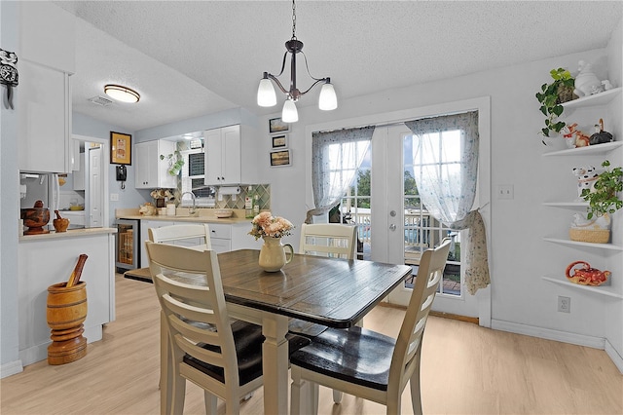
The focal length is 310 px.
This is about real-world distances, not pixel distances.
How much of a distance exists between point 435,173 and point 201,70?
2.72m

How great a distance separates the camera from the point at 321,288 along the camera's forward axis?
1.34m

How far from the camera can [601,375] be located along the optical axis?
2010 mm

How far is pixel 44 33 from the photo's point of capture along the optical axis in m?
2.28

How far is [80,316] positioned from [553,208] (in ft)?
12.2

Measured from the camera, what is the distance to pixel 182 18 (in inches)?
107

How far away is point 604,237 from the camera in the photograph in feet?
7.22

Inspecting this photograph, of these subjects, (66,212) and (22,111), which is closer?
(22,111)

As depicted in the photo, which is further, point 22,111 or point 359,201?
point 359,201

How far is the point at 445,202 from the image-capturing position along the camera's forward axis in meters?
2.96

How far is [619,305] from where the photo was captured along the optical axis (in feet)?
6.94

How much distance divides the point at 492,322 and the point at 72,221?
6755 millimetres

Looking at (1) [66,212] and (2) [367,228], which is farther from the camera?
(1) [66,212]

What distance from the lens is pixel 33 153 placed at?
7.41 ft

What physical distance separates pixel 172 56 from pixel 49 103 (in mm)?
1332

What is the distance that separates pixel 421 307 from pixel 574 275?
2.04 m

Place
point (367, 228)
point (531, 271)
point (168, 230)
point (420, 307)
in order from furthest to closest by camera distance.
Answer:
point (367, 228) → point (531, 271) → point (168, 230) → point (420, 307)

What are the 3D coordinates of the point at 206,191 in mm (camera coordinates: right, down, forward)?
(-1713, -263, 5109)

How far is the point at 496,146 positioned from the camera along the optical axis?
2742mm

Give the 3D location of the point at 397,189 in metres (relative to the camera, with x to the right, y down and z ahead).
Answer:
(0.91, -0.19, 3.29)

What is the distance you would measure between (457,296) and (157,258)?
279 cm

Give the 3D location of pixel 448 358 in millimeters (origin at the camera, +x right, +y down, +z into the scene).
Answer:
(985, 1090, 2248)

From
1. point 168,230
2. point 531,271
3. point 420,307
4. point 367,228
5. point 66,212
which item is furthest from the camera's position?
point 66,212
